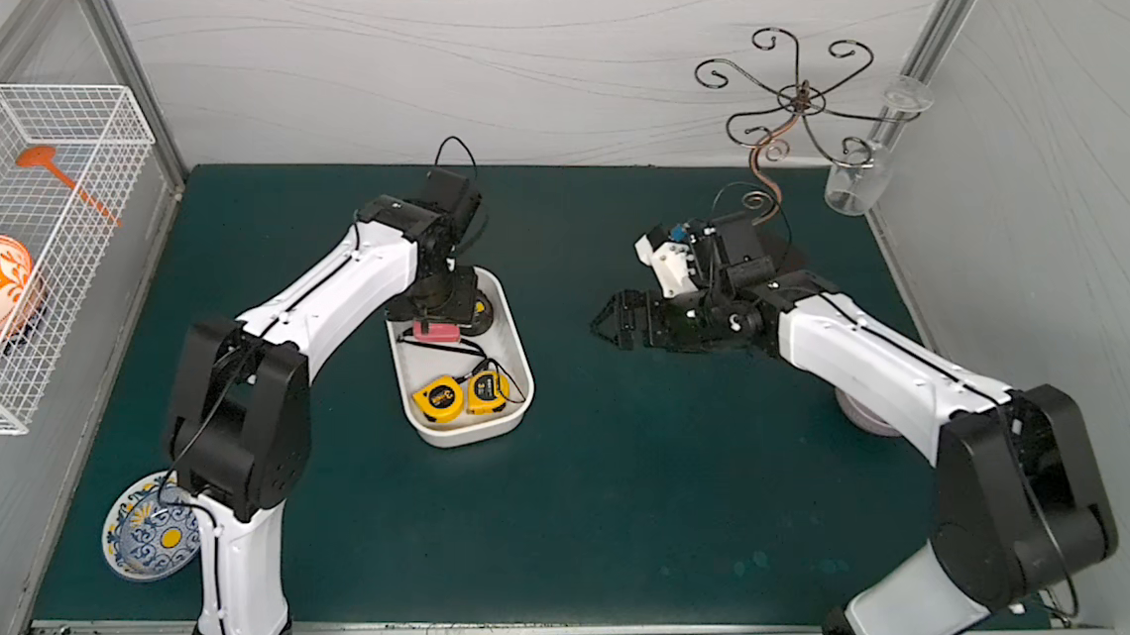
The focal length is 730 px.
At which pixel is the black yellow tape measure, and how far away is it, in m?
(488, 390), 0.941 m
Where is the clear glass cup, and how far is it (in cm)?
(862, 170), 92.2 cm
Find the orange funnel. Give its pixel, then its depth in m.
(33, 157), 0.796 m
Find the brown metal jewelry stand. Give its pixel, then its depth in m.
(764, 125), 0.827 m
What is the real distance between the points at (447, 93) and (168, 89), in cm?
43.4
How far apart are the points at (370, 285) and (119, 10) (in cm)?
68.6
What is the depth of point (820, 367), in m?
0.601
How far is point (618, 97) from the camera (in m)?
1.199
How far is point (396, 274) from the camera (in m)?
0.646
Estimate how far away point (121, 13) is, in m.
1.023
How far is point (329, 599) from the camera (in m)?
0.821
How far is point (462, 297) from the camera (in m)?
0.836
